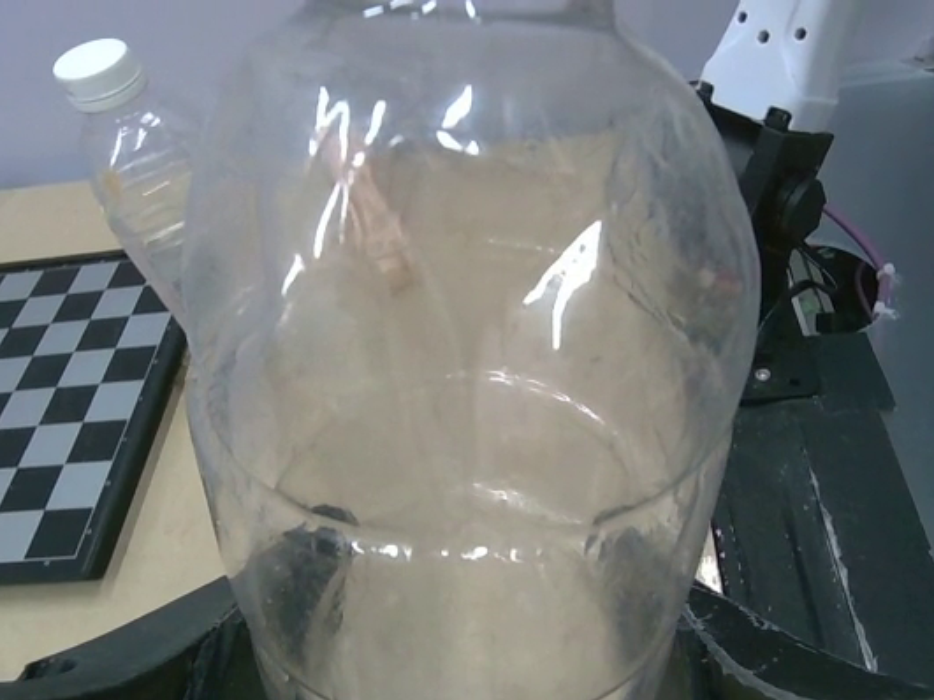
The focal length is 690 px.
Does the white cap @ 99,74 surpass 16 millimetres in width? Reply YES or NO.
YES.
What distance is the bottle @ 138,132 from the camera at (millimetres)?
361 millimetres.
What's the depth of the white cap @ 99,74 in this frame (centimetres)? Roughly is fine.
34 centimetres.
